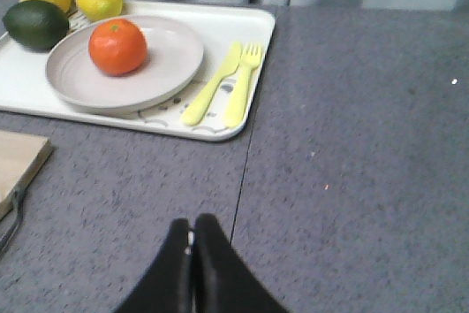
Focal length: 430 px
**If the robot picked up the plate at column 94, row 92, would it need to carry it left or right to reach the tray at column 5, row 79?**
left

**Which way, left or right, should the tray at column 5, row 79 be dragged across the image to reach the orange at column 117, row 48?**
right

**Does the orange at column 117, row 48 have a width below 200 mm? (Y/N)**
Y

